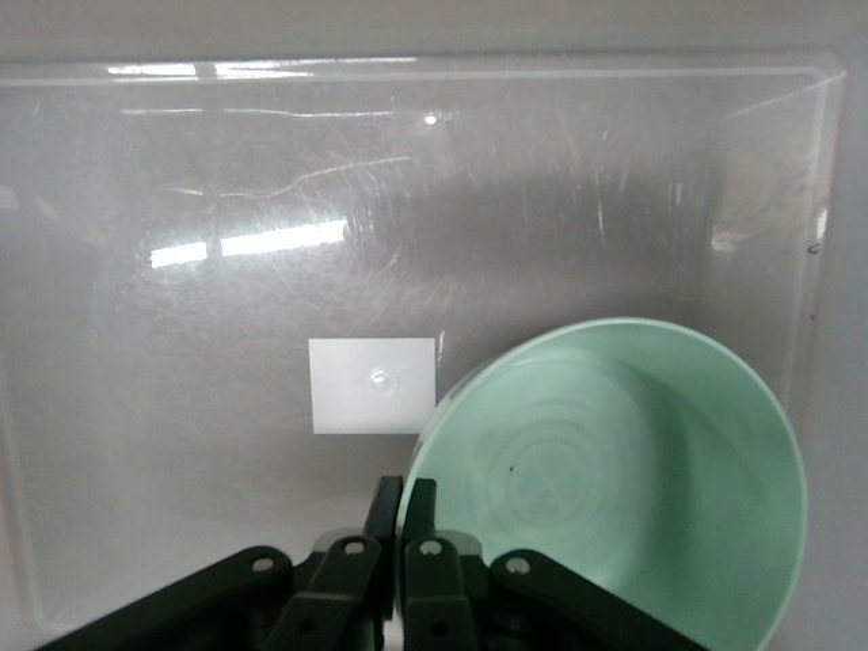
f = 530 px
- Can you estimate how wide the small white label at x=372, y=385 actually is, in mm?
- About 45 mm.
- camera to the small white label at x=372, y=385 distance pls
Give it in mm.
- Maybe 190 mm.
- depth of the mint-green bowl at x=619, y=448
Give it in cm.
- The mint-green bowl at x=619, y=448 sits about 18.1 cm away.
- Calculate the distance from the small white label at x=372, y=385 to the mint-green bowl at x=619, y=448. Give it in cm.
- Just about 8.9 cm.
